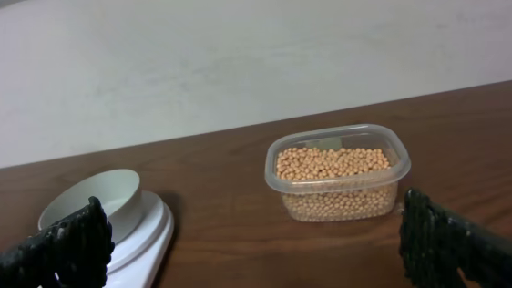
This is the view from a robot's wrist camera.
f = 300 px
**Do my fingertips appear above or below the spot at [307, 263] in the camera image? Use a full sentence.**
The fingertips appear above the spot at [307, 263] in the camera image.

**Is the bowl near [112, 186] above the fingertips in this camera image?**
Yes.

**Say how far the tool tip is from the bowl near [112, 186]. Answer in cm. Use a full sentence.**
From the fingertips, the distance to the bowl near [112, 186] comes to 37.7 cm.

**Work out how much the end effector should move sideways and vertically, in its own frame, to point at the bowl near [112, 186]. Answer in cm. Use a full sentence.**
To line the gripper up with the bowl near [112, 186] in its own frame, it should move 19.4 cm to the left and 18.3 cm down.

